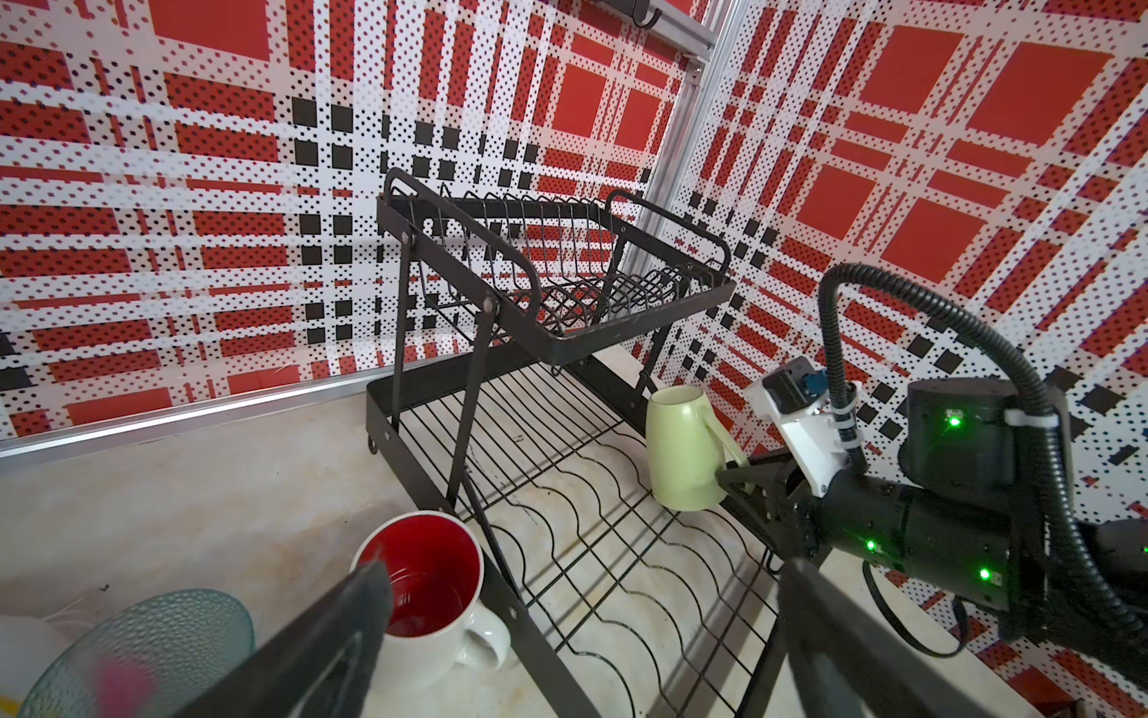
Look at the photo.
If motion from the pale-green mug seen at (691, 442)'s position to the white red-lined mug seen at (448, 579)'s position continued one more equal step, would it end up to the left or right of the white red-lined mug seen at (448, 579)?
left
Picture a shutter sliding up over the image from the bottom. Which gets covered first: the pale-green mug seen at (691, 442) or the white red-lined mug seen at (448, 579)?
the white red-lined mug
In image terms, which way, right or left, should the gripper shift to go from the pale-green mug seen at (691, 442) over to the white red-lined mug seen at (448, 579)?
left
